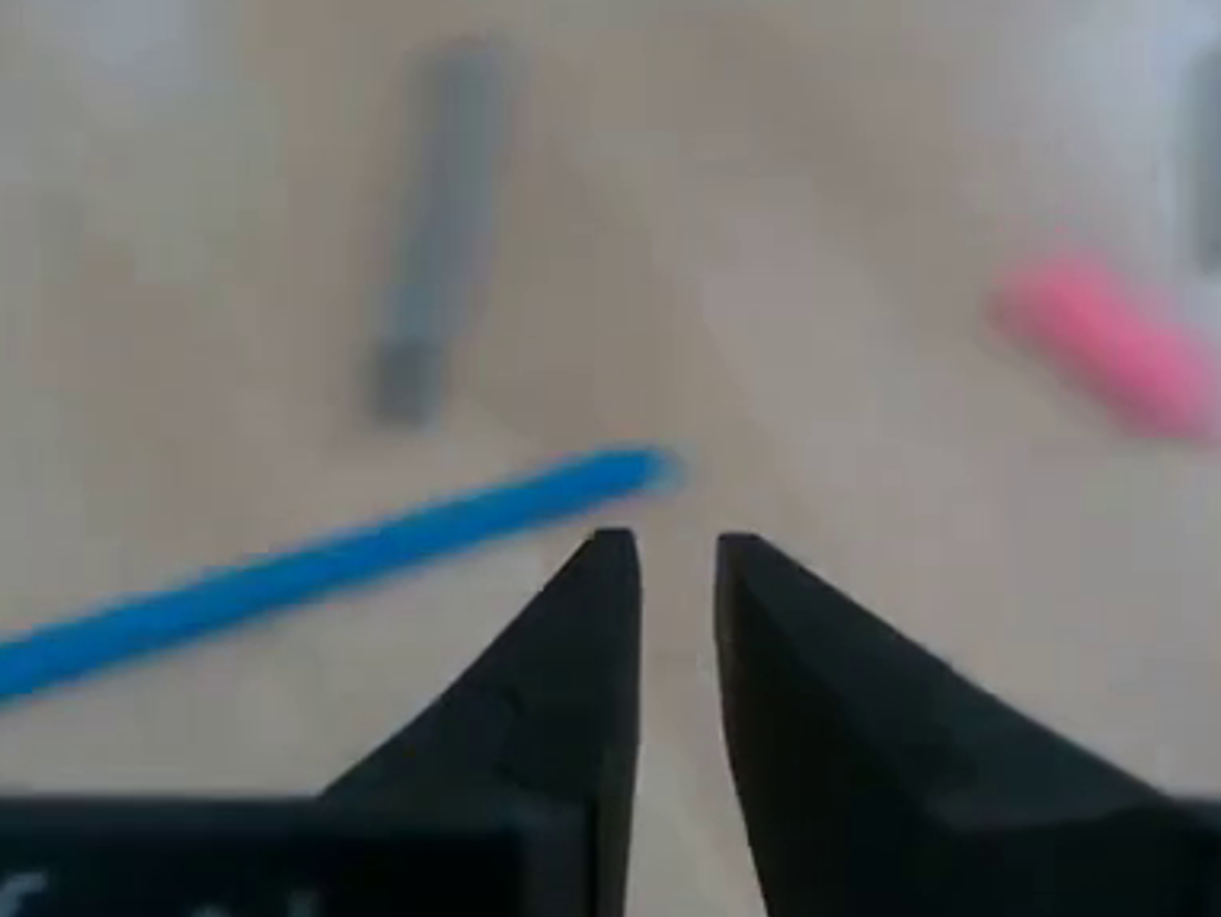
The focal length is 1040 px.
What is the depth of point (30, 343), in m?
0.17
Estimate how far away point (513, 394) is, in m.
0.19
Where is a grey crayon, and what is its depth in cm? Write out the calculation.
Pixel: (449, 206)
Opposite edges: (400, 222), (485, 237)
Apparent size = √((485 - 400)² + (237 - 222)²) = 86 px
True size ≈ 1.7 cm
Distance = focal length × true size / apparent size = 1040 × 1.7 / 86 = 20.6 cm
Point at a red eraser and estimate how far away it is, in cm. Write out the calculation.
Pixel: (1065, 305)
Opposite edges: (1022, 271), (1220, 424)
Apparent size = √((1220 - 1022)² + (424 - 271)²) = 250 px
True size ≈ 5.4 cm
Distance = focal length × true size / apparent size = 1040 × 5.4 / 250 = 22.5 cm
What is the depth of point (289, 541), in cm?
16.9
